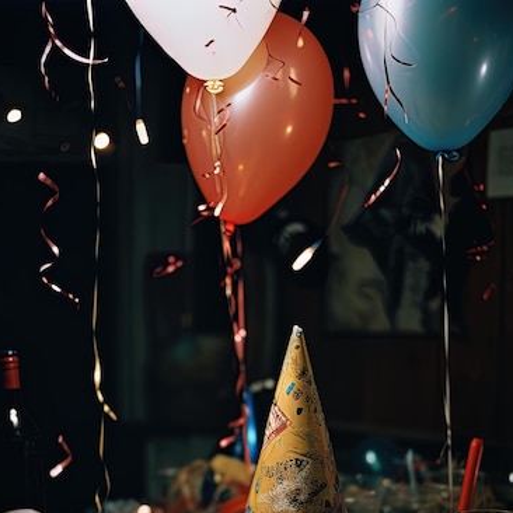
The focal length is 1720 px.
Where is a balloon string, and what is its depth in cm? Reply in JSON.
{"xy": [446, 341], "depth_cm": 189.5}
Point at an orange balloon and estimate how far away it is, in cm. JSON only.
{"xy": [260, 122], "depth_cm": 187.5}
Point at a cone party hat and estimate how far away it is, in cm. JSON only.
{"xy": [295, 473], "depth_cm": 169.5}
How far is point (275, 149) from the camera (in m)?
1.888
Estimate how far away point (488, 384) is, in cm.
261.3
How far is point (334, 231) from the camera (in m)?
2.819
